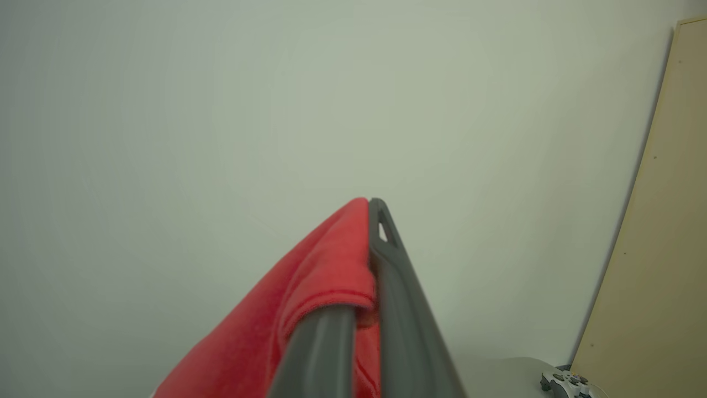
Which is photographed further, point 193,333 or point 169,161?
point 193,333

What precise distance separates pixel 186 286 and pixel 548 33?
102.2 centimetres

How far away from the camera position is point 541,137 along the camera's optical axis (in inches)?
24.09

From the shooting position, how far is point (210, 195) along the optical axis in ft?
2.150

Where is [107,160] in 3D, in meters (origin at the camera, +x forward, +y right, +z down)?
(0.571, -0.518, -0.122)

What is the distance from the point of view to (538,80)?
0.597 m

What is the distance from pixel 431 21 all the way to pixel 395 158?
277 mm

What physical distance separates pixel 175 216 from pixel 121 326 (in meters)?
0.309

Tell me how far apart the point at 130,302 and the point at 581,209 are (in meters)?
1.120

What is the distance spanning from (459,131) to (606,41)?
38.4 cm

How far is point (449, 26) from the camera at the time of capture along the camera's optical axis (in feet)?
1.837

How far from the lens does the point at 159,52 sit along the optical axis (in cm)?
55.4

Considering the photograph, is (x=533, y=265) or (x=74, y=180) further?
(x=533, y=265)

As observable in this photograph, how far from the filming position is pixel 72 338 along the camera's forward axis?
0.623 metres

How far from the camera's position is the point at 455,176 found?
644 millimetres

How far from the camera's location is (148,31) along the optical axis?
21.20 inches

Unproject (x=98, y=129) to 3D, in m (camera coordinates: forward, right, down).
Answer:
(0.552, -0.521, -0.184)

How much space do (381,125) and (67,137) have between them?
0.645m

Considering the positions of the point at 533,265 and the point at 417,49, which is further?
the point at 533,265

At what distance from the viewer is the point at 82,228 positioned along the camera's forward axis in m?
0.586

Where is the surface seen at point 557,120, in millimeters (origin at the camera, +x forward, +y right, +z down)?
(607, 460, -221)
